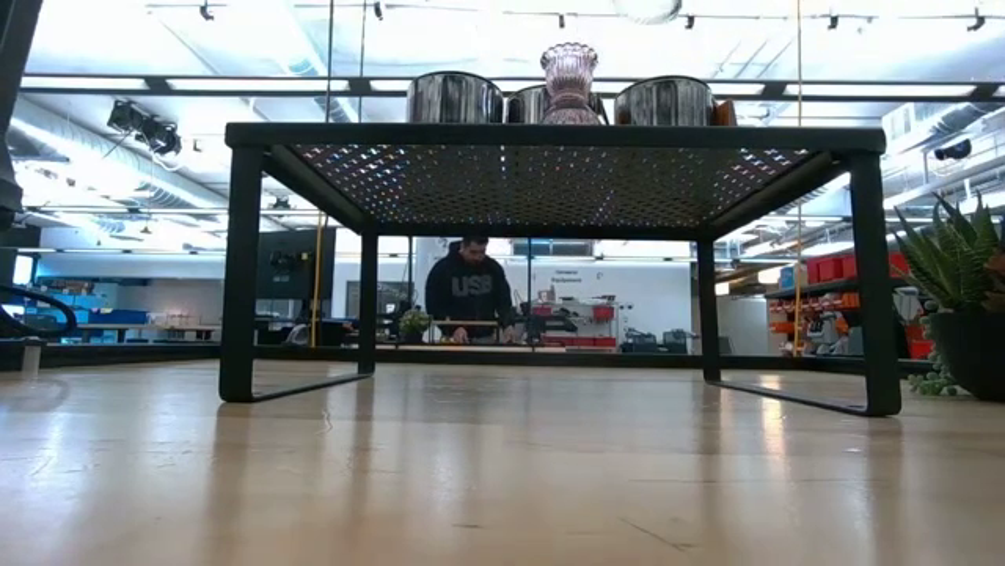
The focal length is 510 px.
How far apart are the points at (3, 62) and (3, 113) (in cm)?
4.0
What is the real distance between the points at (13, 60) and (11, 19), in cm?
3.1
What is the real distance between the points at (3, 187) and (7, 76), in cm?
8.8
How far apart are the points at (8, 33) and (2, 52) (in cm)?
1.6
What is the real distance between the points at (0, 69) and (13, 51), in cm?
2.2
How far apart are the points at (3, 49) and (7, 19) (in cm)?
2.3
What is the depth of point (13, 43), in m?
0.41
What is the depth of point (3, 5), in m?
0.40
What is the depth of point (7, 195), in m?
0.41
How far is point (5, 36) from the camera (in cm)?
39.5
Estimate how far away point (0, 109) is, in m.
0.41
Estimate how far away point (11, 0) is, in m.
0.40
